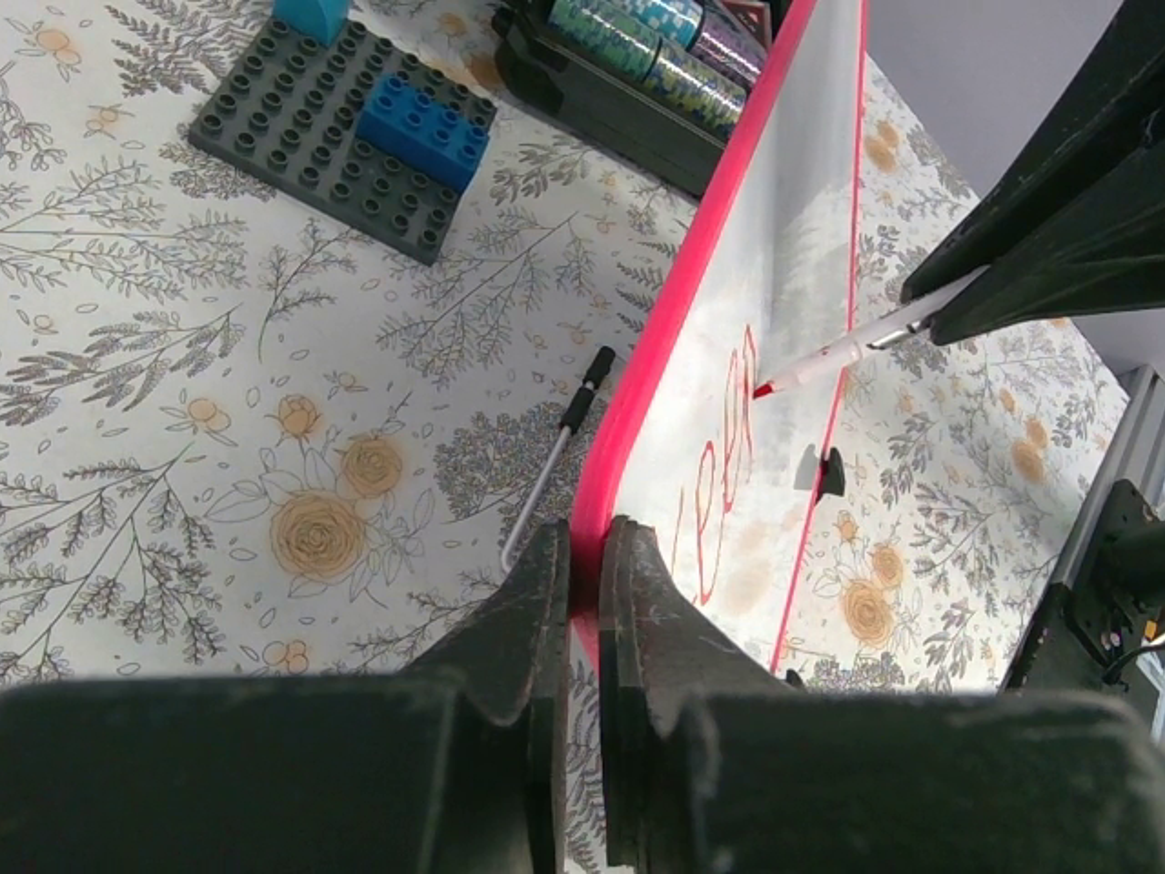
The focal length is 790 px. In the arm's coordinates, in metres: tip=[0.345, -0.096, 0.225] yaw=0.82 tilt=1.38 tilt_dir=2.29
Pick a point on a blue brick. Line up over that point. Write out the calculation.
Blue brick: at (419, 128)
Where the gripper would land: (352, 706)
Offset right in the picture ~ -0.018 m (measured in the arm's xy plane; from this camera angle, the point appears right of the landing spot)
Offset up in the picture ~ 0.283 m
Picture right, in the arm's axes = (cos(yaw), sin(yaw)) = (cos(0.82), sin(0.82)) = (0.682, 0.731)
Picture up, in the arm's axes = (-sin(yaw), cos(yaw)) = (-0.731, 0.682)
Move = offset right * picture right + offset up * picture up = -0.018 * (0.682, 0.731) + 0.283 * (-0.731, 0.682) = (-0.219, 0.180) m
Goal = tip + move = (0.345, -0.096) + (-0.219, 0.180) = (0.126, 0.084) m
Distance to move = sqrt((-0.219)**2 + 0.180**2) = 0.283 m
Lined up before moving (within 0.02 m)? 0.283 >= 0.02, so no
